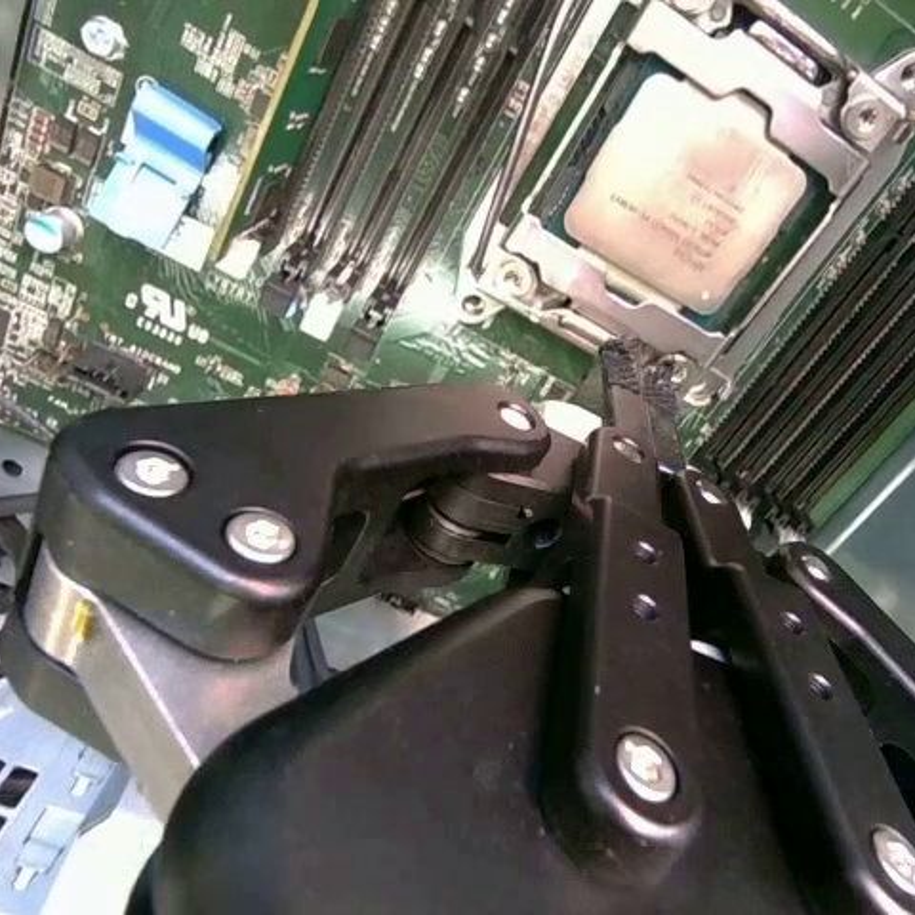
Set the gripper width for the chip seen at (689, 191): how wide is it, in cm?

Maybe 4.3 cm.

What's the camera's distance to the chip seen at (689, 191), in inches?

Roughly 6.5 in.

